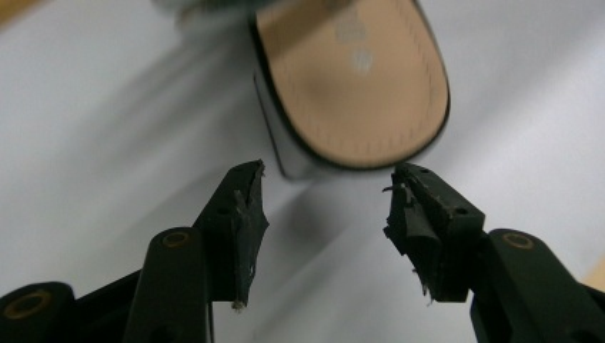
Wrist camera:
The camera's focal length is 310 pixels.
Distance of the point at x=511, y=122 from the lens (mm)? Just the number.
148

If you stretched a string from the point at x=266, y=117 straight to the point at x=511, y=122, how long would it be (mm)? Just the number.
118

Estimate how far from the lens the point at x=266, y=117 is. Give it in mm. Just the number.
137

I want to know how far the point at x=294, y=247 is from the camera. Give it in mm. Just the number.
132

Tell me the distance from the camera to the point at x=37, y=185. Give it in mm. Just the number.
124

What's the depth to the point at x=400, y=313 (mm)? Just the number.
133

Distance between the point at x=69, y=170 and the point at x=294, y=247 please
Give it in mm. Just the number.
98

